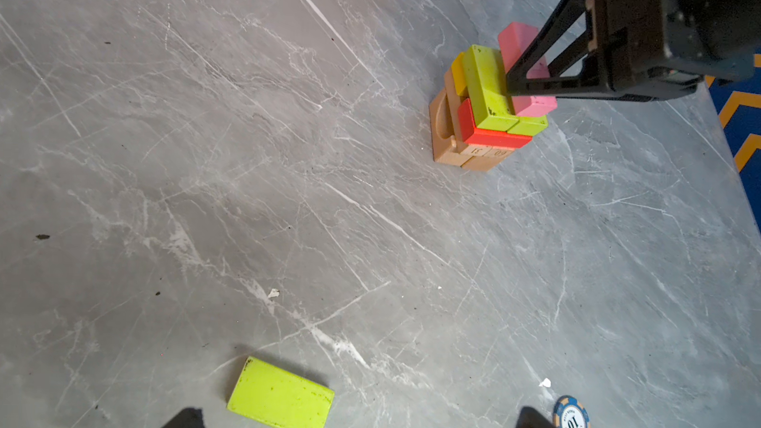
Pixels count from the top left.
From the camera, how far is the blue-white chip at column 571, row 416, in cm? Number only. 28.4
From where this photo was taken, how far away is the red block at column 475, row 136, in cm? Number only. 25.5
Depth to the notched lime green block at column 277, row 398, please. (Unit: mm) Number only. 199
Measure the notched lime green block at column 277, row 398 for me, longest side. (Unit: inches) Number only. 2.3
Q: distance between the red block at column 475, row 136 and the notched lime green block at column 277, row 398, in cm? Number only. 22.7
